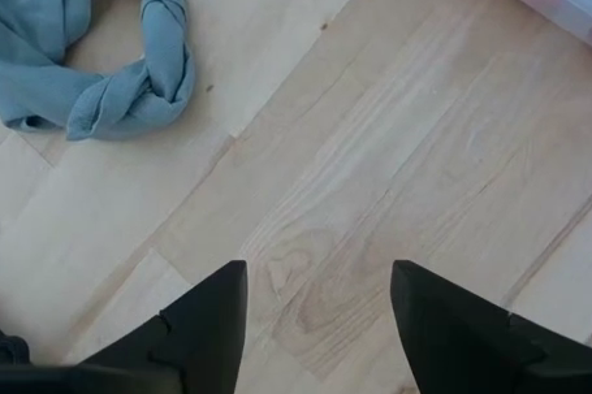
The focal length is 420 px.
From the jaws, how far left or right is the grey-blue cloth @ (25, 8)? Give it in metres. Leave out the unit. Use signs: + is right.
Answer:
-0.183
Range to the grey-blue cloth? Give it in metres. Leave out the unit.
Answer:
0.277
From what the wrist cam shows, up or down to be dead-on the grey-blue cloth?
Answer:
up
